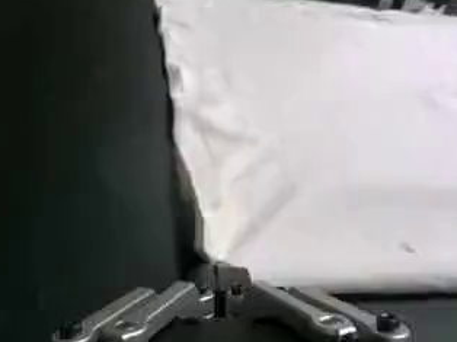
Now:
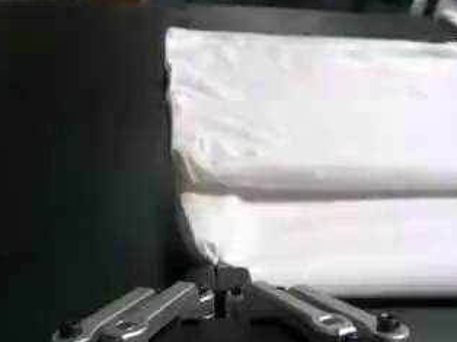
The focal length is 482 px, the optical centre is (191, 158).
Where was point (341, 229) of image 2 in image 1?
[308, 187]
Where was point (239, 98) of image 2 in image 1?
[219, 69]
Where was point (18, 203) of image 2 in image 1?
[11, 150]
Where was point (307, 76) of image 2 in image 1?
[282, 54]
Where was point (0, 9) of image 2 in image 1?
out of view
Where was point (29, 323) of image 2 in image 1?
[27, 254]
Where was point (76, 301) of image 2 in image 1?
[70, 237]
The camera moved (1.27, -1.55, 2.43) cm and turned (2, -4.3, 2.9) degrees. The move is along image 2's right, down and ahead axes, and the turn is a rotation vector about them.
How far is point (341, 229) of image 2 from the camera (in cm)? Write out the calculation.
Same point in image 1: (308, 187)
Lens distortion: small
Without the rotation = (308, 187) rotated by (-2, 4.3, -2.9) degrees = (349, 198)
Parallax in y = 198 − 229 = -31 px
Pixels from centre = 198 − 158 = 40 px
Depth = (focal length × move down − pixels from centre × move ahead) / parallax = (482 × (-1.55) − 40 × 2.43) / (-31) = (-747.1 − 97.2) / (-31) = -844.3 / (-31) = 27.2 cm
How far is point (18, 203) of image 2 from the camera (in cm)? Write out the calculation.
Same point in image 1: (11, 150)
Lens distortion: small
Without the rotation = (11, 150) rotated by (-2, 4.3, -2.9) degrees = (51, 175)
Parallax in x = 51 − 18 = 33 px
Pixels from centre = 51 − 191 = -140 px
Depth = (focal length × move right − pixels from centre × move ahead) / parallax = (482 × 1.27 − (-140) × 2.43) / 33 = (612.14 − (-340.2)) / 33 = 952.34 / 33 = 28.9 cm
